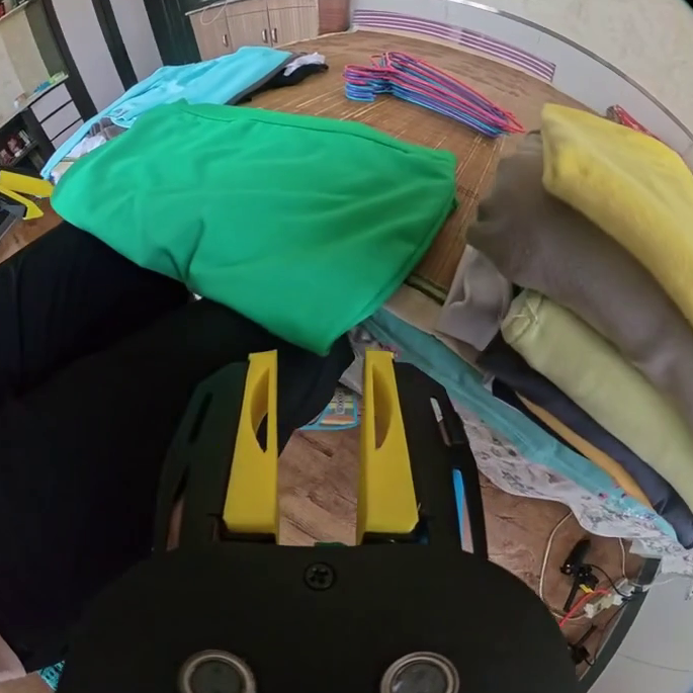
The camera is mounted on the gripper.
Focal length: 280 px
[request] What's the distance to pixel (250, 144) from the camera position? Round it.
[reply] Approximately 27 cm
[request] I need to know: is pixel (509, 398) over 27 cm from the camera? Yes or no?
[reply] No
[request] Let me know whether pixel (461, 371) is farther from the camera than 30 cm. Yes or no?
[reply] No
[request] From the camera's point of view, which is nearer: pixel (531, 344) or pixel (382, 157)?
[reply] Pixel (531, 344)
[request] What depth does the camera see pixel (193, 164) at? Round it.
[reply] Approximately 26 cm
[request] Need depth of pixel (294, 522) from the camera. Round it.
[reply] Approximately 60 cm
